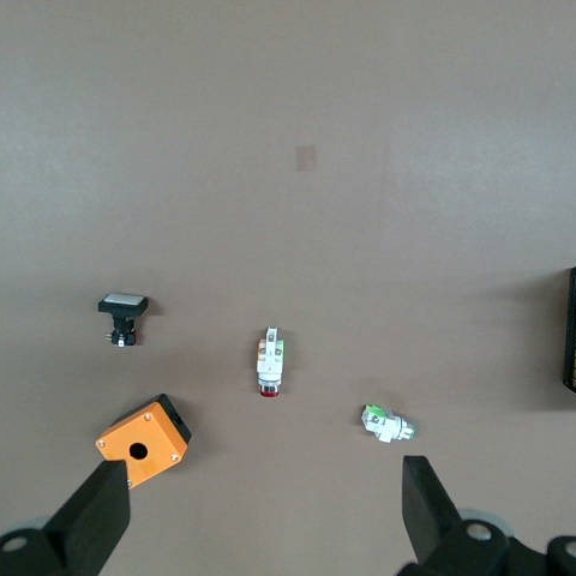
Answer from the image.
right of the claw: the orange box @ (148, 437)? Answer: No.
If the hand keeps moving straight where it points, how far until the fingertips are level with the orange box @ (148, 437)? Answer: 0.362 m or so.
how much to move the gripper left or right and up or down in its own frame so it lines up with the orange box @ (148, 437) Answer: Move the gripper 0.164 m to the left and 0.137 m down.
